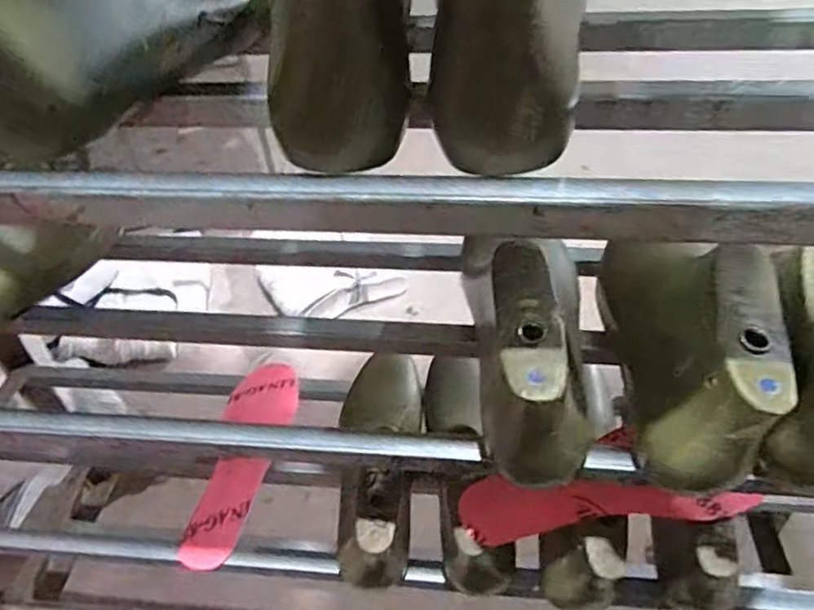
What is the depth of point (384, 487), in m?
0.53
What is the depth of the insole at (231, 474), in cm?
64.4
